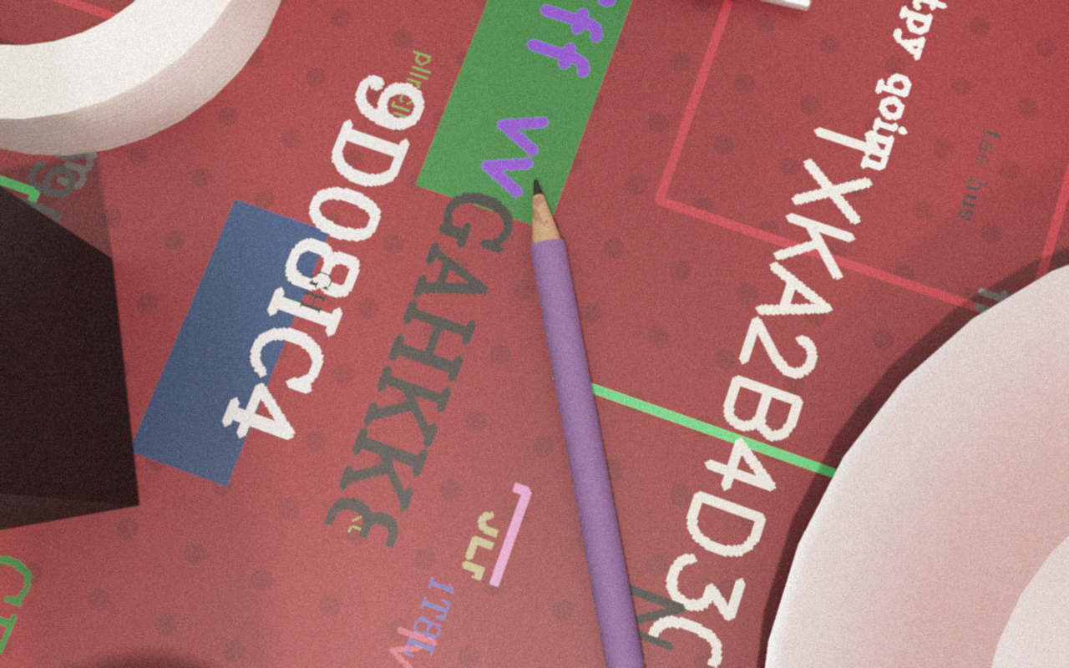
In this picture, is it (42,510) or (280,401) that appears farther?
(280,401)

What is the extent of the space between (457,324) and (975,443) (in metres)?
0.12

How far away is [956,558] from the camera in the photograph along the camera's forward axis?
24.3 cm

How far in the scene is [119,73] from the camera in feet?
0.82

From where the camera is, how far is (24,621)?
0.829 feet

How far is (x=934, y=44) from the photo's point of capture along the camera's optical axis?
0.28 meters

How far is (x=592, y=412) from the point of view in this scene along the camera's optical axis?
0.828ft

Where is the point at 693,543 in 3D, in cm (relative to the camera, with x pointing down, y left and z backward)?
(4.8, -3.6, -25.4)

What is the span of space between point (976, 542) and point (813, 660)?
0.05m

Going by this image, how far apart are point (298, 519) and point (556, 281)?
0.264 feet

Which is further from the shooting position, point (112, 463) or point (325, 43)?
point (325, 43)

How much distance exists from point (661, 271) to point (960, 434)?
0.248ft

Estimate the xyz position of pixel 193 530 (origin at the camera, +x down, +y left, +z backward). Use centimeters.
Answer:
(4.5, 7.8, -25.6)

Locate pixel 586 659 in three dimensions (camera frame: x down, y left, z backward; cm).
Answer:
(7.3, -1.2, -24.9)

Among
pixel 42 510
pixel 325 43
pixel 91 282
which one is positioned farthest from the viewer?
pixel 325 43

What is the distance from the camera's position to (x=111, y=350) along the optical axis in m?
0.26

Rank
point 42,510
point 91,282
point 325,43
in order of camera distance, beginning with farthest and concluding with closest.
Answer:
point 325,43 → point 91,282 → point 42,510

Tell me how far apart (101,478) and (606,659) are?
0.378 ft

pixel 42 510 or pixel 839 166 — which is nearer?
pixel 42 510

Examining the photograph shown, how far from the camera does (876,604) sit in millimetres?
237

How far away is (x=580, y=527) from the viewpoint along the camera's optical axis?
0.819 feet

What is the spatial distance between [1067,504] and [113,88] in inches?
9.14

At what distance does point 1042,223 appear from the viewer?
266mm
